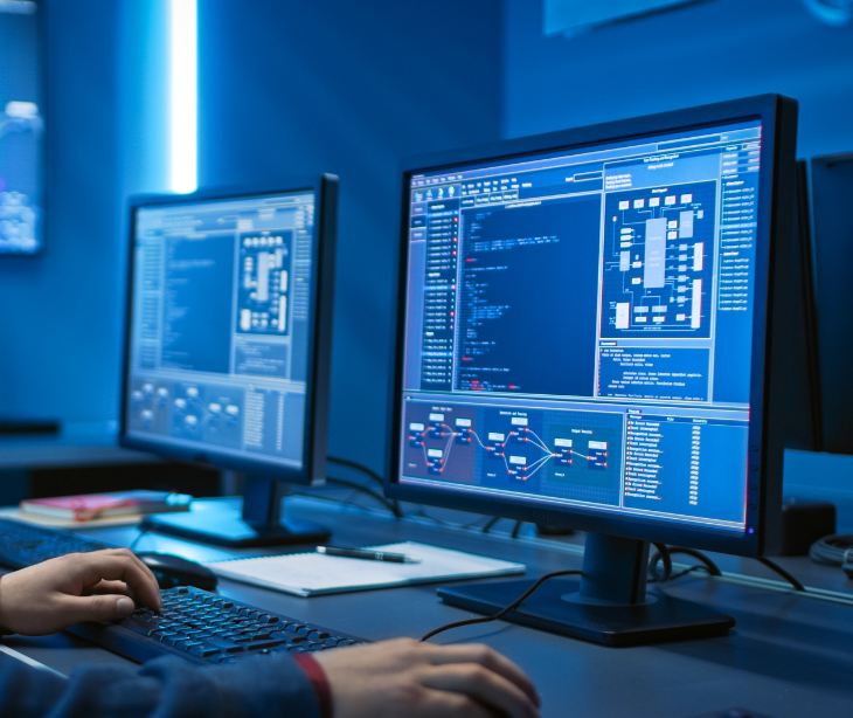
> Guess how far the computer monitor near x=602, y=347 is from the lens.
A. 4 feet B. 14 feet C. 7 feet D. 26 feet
A.
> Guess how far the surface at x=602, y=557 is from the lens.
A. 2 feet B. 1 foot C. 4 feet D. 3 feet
C.
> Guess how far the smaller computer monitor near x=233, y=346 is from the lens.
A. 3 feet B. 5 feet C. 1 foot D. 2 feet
B.
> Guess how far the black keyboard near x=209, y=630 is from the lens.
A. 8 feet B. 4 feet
B.
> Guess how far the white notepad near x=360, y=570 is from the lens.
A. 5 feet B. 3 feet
A.
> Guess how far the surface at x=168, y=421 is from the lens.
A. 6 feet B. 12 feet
A.
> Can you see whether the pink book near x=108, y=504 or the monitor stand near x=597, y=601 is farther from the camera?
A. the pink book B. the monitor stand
A.
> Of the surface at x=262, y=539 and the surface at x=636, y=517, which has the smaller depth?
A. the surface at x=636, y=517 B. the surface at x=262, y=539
A.
